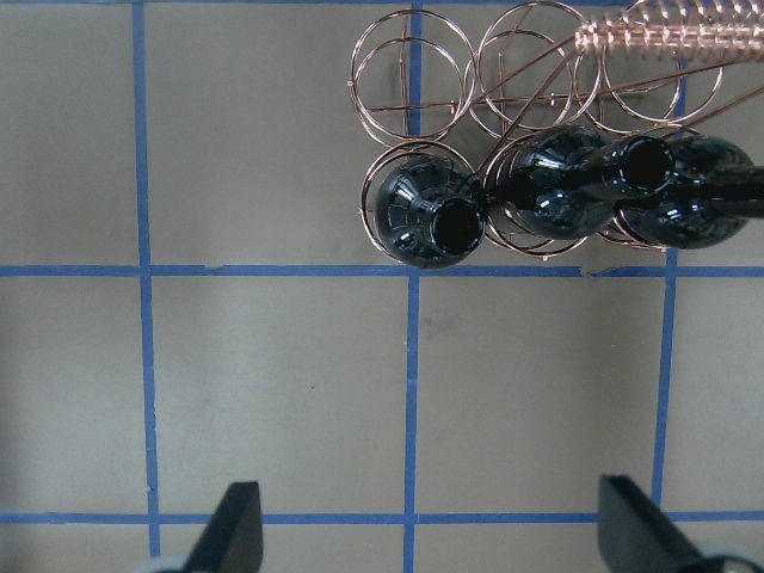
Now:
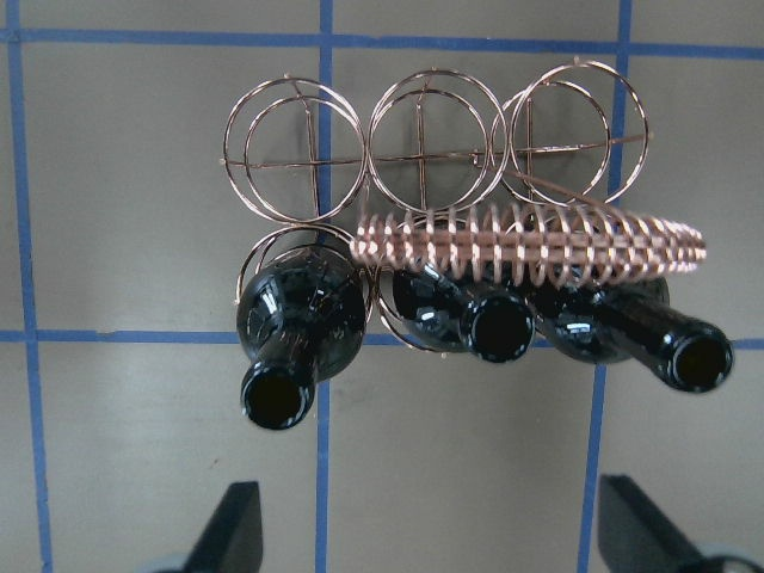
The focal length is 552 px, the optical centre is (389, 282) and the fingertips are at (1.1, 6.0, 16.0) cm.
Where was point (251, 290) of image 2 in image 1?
[384, 192]
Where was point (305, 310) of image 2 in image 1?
[445, 191]
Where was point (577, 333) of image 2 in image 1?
[676, 218]
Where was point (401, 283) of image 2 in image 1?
[520, 178]
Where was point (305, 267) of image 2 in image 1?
[430, 162]
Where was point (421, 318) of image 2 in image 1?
[540, 205]
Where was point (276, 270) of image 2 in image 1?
[403, 170]
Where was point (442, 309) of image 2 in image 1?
[565, 188]
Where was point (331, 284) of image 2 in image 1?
[460, 175]
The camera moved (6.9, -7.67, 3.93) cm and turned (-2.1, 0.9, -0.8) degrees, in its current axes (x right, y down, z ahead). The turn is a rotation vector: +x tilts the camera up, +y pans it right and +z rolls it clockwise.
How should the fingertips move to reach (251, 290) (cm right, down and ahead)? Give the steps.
Same point in image 1: (384, 192)
Lens distortion: small
Corrected for the turn = (384, 192) rotated by (2.1, -0.9, 0.8) degrees = (377, 171)
Disparity in x = 377 − 251 = 126 px
Pixels from centre = 377 − 389 = -12 px
Depth = (focal length × move right − pixels from centre × move ahead) / disparity = (552 × 6.9 − (-12) × 3.93) / 126 = (3808.8 − (-47.16)) / 126 = 3855.96 / 126 = 30.6 cm
Right of the camera = (x − centre x) × depth / focal length = (251 − 389) × 30.6 / 552 = -7.7 cm
Down from the camera = (y − centre y) × depth / focal length = (290 − 282) × 30.6 / 552 = 0.4 cm
Offset = (right, down, depth) − fingertips = (-7.7, 0.4, 30.6) − (1.1, 6.0, 16.0) = (-8.8, -5.6, 14.6) cm
Between the fingers? no
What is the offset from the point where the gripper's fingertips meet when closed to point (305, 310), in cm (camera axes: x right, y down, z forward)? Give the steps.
Same point in image 1: (445, 191)
Lens distortion: small
Corrected for the turn = (445, 191) rotated by (2.1, -0.9, 0.8) degrees = (438, 171)
Disparity in y = 171 − 310 = -139 px
Pixels from centre = 171 − 282 = -111 px
Depth = (focal length × move down − pixels from centre × move ahead) / disparity = (552 × (-7.67) − (-111) × 3.93) / (-139) = (-4233.84 − (-436.23)) / (-139) = -3797.61 / (-139) = 27.3 cm
Right of the camera = (x − centre x) × depth / focal length = (305 − 389) × 27.3 / 552 = -4.2 cm
Down from the camera = (y − centre y) × depth / focal length = (310 − 282) × 27.3 / 552 = 1.4 cm
Offset = (right, down, depth) − fingertips = (-4.2, 1.4, 27.3) − (1.1, 6.0, 16.0) = (-5.3, -4.6, 11.3) cm
Between the fingers? no
